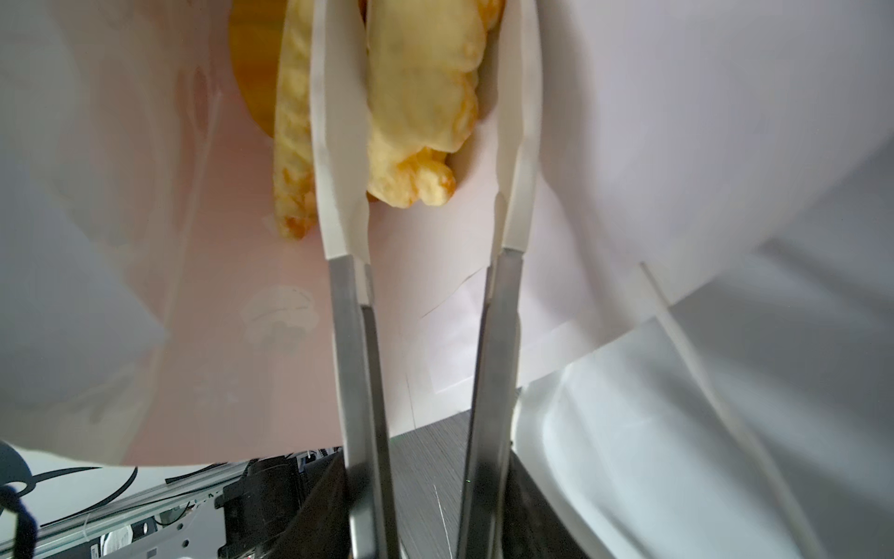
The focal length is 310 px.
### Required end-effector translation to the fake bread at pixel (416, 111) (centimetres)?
0.3 centimeters left, 8.9 centimeters up and 7.3 centimeters forward

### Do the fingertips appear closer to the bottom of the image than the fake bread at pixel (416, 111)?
yes

